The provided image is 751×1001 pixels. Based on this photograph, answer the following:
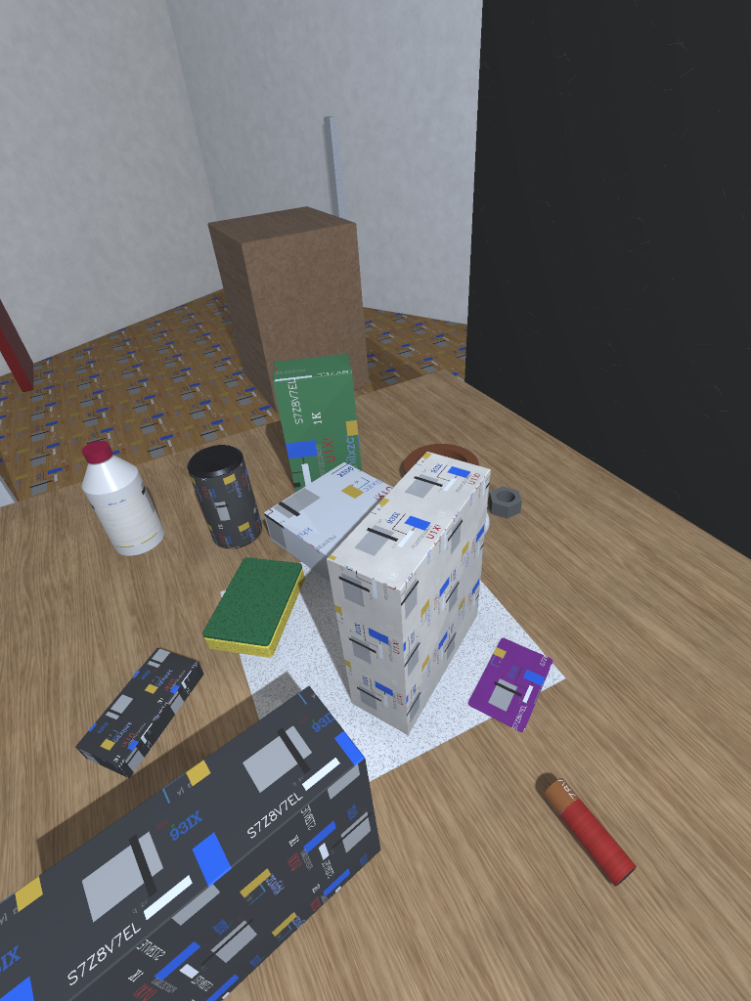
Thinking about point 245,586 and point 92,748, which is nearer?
point 92,748

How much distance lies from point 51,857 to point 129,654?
0.609 ft

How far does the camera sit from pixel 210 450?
0.62 meters

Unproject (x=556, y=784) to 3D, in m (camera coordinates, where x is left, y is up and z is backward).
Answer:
(-0.142, -0.222, -0.401)

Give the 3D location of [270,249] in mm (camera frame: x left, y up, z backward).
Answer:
(402, 960, -1964)

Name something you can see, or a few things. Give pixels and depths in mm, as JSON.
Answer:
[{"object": "box", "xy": [141, 712], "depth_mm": 470}]

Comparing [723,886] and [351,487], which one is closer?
[723,886]

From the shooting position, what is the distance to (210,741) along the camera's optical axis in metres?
0.47

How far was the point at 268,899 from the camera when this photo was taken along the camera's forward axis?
30.3cm

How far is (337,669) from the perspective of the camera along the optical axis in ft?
1.69

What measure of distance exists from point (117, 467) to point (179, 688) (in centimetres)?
27.8

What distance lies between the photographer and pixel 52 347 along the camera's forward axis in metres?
3.08

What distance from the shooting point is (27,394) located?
8.856 feet

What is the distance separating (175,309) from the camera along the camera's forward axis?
3.63 m

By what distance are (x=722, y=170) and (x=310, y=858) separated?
0.73m

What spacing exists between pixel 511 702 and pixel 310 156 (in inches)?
134.65

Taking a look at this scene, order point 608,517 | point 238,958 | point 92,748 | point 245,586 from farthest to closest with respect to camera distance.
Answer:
point 608,517, point 245,586, point 92,748, point 238,958

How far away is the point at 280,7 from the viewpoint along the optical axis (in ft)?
8.73
